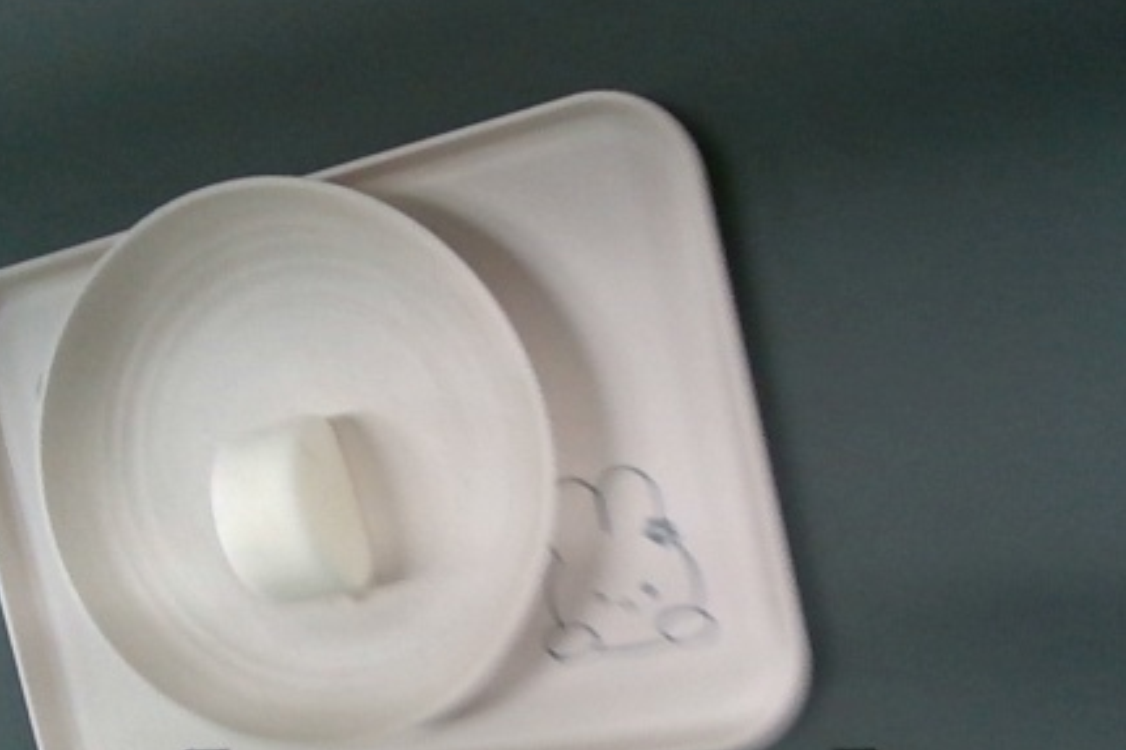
At which pixel can you see the tray, and how far away, in inches?

(719, 320), 12.7 inches

Give the pixel coordinates of a rabbit drawing.

(625, 573)

Give the pixel coordinates of a plate.

(158, 320)

